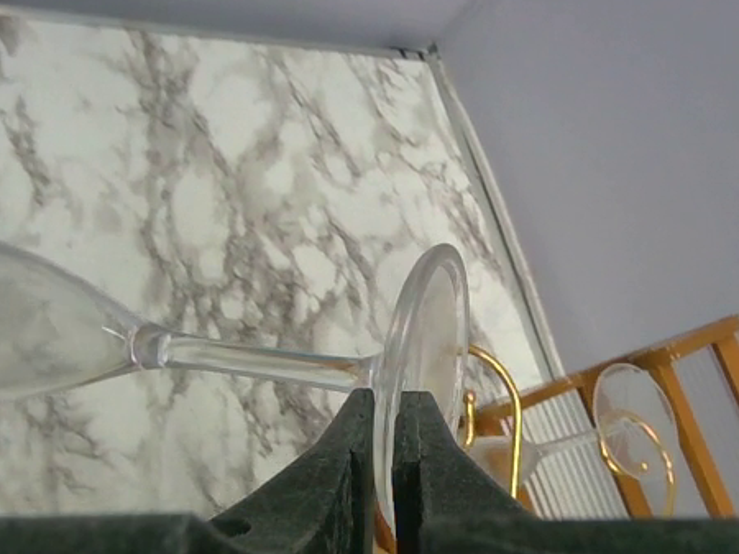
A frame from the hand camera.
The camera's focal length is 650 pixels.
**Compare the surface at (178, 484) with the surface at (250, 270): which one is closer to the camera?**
surface at (178, 484)

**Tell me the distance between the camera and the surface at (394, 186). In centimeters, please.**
74.6

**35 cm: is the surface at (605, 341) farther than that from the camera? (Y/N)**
Y

